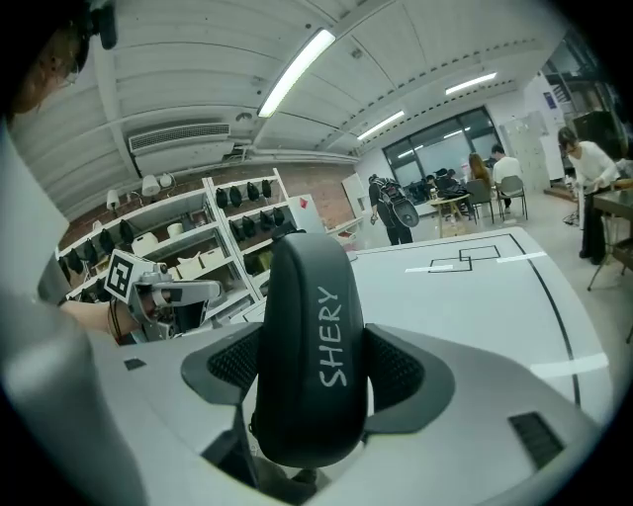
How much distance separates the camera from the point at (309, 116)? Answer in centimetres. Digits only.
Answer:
218.8
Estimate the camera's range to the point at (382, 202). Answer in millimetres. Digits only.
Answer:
2215
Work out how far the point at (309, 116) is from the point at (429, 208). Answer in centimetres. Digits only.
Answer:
408.1
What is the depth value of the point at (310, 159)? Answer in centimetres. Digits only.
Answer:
321.8
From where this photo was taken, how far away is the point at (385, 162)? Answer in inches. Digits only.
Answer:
167.8
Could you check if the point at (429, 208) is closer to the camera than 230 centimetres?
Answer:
No.
